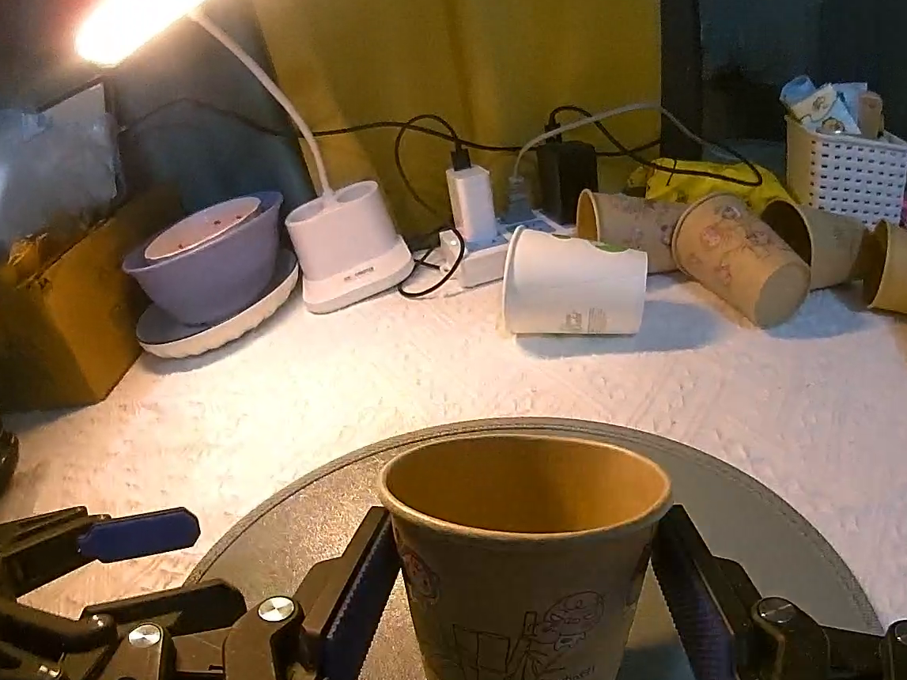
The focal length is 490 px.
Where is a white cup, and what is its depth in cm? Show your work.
Pixel: (561, 283)
Edge pixels: (503, 280), (645, 288)
Size in pixels = √((645 - 503)² + (288 - 280)²) = 142 px
Physical size ≈ 8.3 cm
Distance from the camera = focal length · physical size / size in pixels = 490 · 8.3 / 142 = 28.6 cm
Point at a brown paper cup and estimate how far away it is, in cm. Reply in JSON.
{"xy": [491, 626], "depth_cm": 8.9}
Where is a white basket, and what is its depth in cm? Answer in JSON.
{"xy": [855, 176], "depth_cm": 30.6}
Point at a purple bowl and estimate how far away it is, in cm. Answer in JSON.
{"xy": [205, 283], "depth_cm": 33.0}
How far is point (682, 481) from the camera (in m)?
0.212
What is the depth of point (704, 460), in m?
0.219
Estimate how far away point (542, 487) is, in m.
0.142
